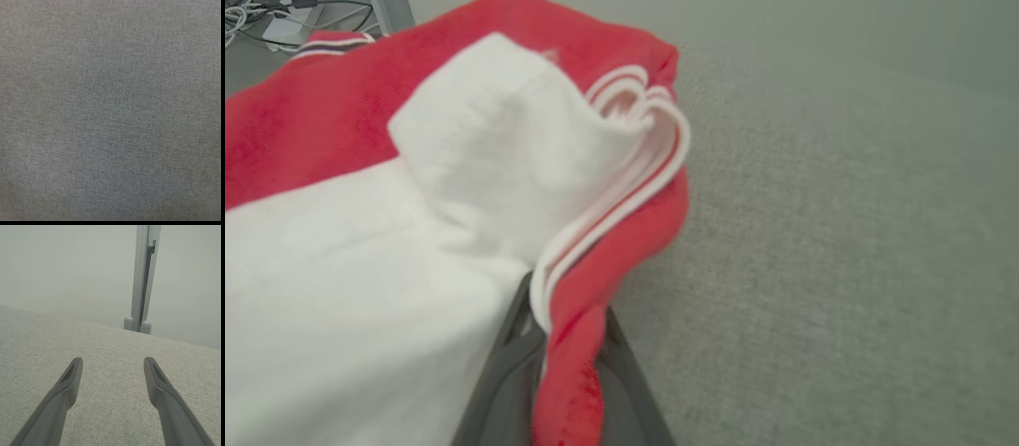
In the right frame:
I'd like the distance from the camera to pixel (916, 442). A rough figure will do. Write numbers in words.
Answer: ninety-eight millimetres
What distance is pixel (898, 10) from the camera at? A rough figure will do. Write numbers in words.
Answer: four hundred seventy-seven millimetres
How far does pixel (951, 294) sit from pixel (681, 290)? A rough figure will do. Write numbers in words.
Answer: seventy-eight millimetres
